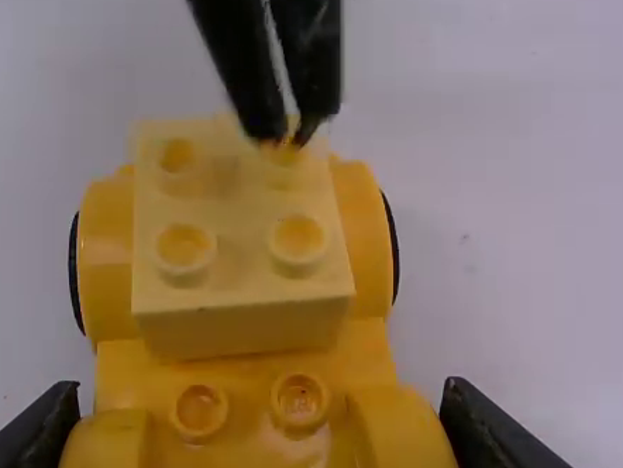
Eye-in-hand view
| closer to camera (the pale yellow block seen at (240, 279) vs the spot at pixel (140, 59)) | The pale yellow block seen at (240, 279). |
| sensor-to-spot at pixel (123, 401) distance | 9 centimeters. |
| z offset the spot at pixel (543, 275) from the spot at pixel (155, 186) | 5 centimeters. |
